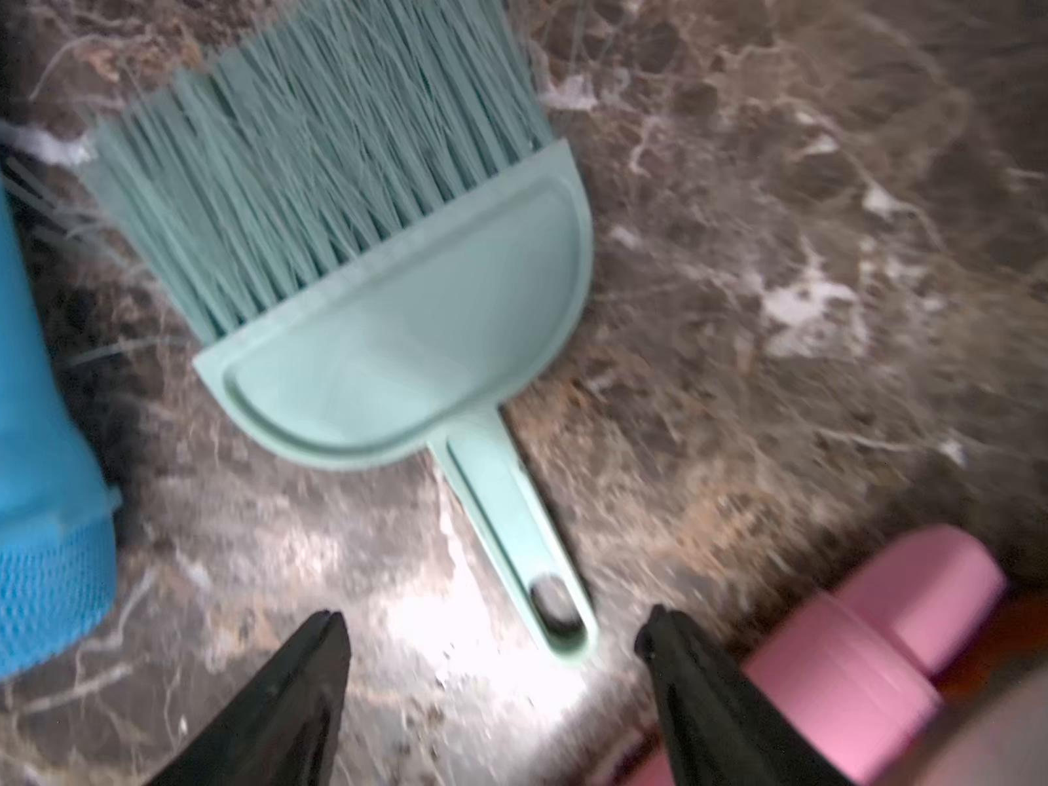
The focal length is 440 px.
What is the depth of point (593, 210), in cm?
13.0
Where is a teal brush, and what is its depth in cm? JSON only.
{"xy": [344, 194], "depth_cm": 13.1}
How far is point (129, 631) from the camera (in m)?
0.15
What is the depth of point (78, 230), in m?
0.13
